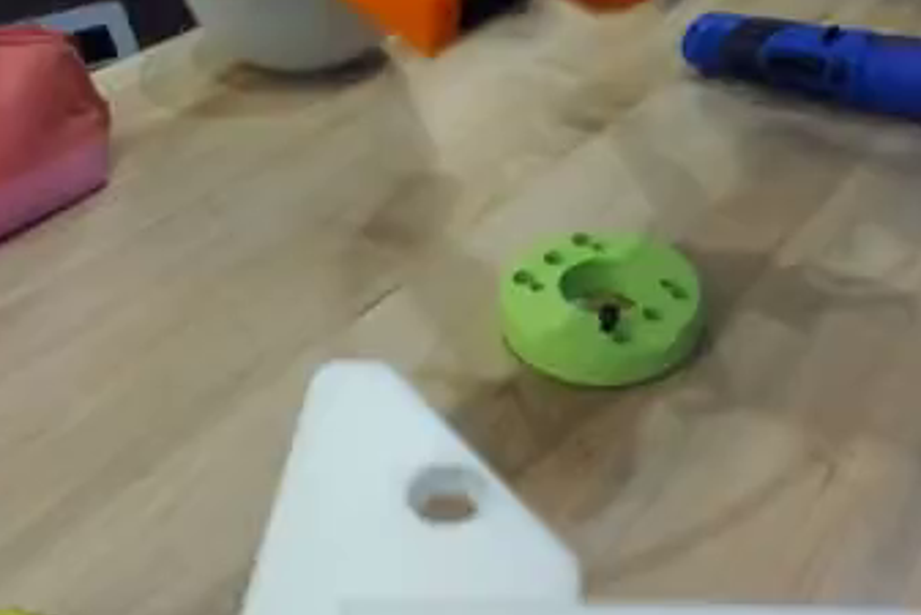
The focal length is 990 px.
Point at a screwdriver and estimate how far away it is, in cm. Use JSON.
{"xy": [864, 64], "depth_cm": 57.3}
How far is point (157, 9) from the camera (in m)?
2.844
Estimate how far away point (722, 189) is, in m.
0.529
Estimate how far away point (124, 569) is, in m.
0.342
